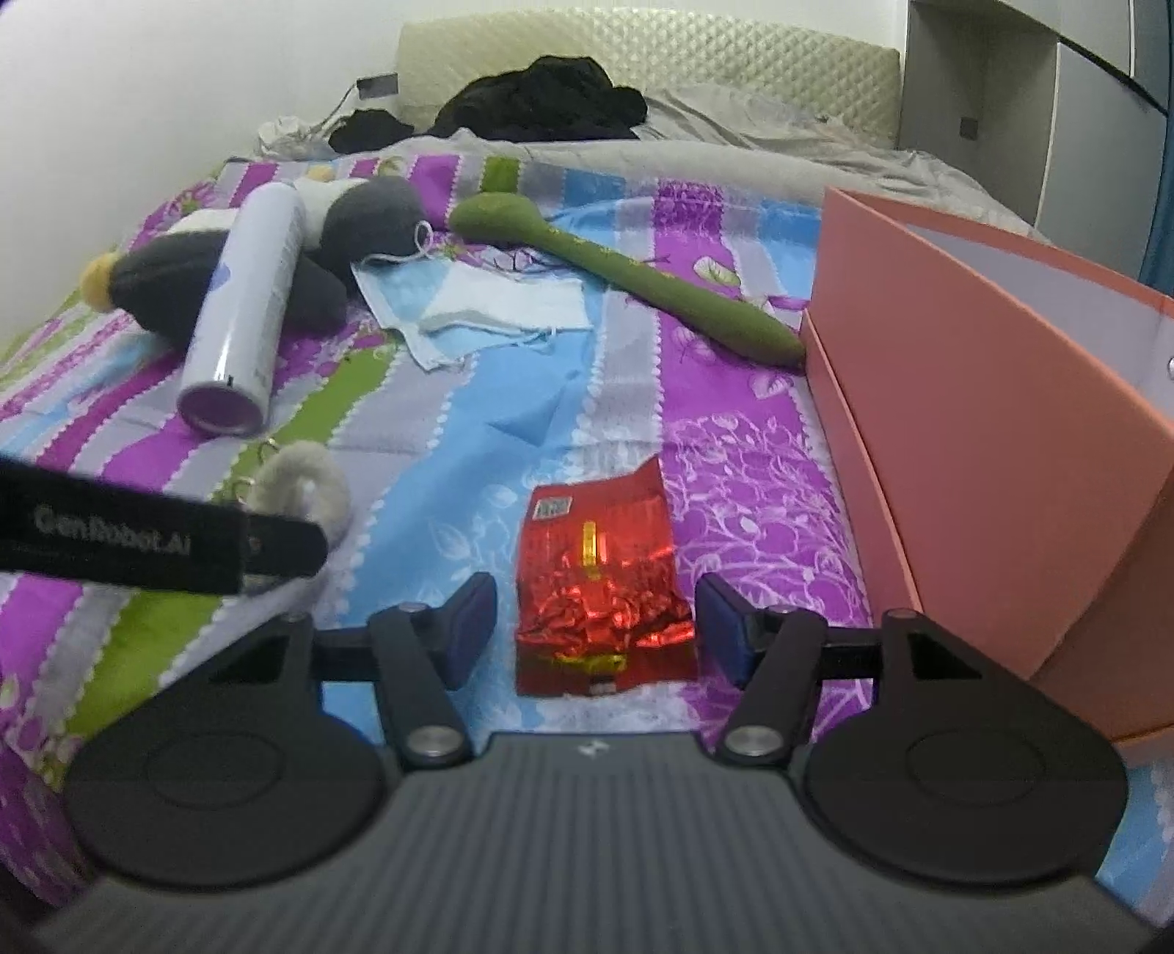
### Sliding the long green plush stem located at x=491, y=216 away from the white cylindrical spray can located at x=226, y=382? Push it left or right, as the camera sees it?
right

### Counting the white cylindrical spray can located at x=226, y=382 and the red packet located at x=605, y=621, how many lie further left in the image than the red packet located at x=605, y=621: one or none?
one

### If the true camera distance of the white cylindrical spray can located at x=226, y=382 were mistakenly recorded as the distance of the long green plush stem located at x=491, y=216, would the recorded value for the long green plush stem located at x=491, y=216 be too high or too low?
too low

### Is a small rightward camera yaw a good way to centre the pink box located at x=992, y=385?
yes

